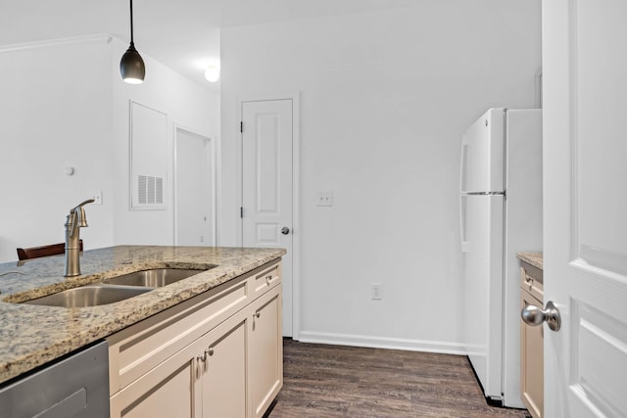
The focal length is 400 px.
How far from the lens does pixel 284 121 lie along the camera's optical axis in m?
3.38

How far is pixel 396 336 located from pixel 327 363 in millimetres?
645

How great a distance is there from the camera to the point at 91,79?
151 inches

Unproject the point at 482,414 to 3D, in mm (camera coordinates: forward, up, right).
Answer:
(2178, -1123, 923)

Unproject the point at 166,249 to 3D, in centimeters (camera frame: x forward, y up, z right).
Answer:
(235, -24, -87)

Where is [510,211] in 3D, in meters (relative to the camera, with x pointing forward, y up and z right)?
(2.23, -0.02, 1.10)

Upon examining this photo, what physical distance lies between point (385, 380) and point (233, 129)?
2339 mm

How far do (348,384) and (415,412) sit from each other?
488 mm

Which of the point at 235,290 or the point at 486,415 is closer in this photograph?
the point at 235,290

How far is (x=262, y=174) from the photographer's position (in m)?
3.44

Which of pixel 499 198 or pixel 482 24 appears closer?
pixel 499 198

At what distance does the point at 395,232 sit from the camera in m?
3.19

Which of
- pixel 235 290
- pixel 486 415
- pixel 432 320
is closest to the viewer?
pixel 235 290

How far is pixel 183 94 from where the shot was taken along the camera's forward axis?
4.95 m

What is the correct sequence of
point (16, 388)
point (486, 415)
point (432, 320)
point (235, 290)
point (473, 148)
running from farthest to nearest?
1. point (432, 320)
2. point (473, 148)
3. point (486, 415)
4. point (235, 290)
5. point (16, 388)

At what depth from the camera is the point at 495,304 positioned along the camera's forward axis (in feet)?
7.47

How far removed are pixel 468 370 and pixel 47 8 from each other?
4311 mm

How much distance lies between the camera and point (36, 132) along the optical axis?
3.98 metres

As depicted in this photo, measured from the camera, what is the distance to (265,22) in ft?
11.2

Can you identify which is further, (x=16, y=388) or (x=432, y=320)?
(x=432, y=320)

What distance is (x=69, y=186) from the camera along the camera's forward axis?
12.8 feet

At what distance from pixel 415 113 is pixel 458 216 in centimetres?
87

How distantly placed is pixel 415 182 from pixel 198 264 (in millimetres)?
1941
